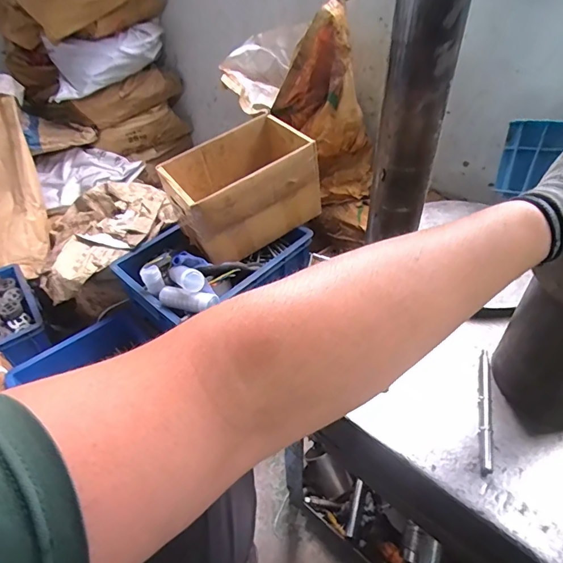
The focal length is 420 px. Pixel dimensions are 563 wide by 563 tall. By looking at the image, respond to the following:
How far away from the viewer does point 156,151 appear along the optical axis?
1.64 metres

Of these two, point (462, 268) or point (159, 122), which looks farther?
point (159, 122)

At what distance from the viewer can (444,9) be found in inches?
13.82

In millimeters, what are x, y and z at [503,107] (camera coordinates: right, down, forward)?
(493, -387, 938)

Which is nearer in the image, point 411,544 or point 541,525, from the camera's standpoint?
point 541,525

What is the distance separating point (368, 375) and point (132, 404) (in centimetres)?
13.0

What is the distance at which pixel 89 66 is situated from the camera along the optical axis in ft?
4.43

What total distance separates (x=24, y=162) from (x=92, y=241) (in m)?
0.46

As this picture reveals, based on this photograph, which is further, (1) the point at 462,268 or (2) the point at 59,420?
(1) the point at 462,268

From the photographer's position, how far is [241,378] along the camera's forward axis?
0.21 metres

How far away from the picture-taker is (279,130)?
1.03 m

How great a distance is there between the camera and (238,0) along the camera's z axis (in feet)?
4.33

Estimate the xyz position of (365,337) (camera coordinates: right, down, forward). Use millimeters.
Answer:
(46, 31, 232)

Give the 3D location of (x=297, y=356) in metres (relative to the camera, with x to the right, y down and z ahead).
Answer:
(0.008, 0.039, 0.218)

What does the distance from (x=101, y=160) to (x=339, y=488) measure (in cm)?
131.6

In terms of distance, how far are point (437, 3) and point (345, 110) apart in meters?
0.71

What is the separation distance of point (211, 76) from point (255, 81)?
51.8 cm

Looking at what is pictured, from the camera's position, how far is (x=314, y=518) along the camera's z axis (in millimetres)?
826

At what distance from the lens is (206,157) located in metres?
1.00

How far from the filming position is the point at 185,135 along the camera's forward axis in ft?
5.66

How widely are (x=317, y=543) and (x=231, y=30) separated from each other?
57.77 inches

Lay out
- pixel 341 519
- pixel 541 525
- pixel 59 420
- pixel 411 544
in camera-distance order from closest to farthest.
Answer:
pixel 59 420 → pixel 541 525 → pixel 411 544 → pixel 341 519

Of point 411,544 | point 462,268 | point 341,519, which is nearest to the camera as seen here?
point 462,268
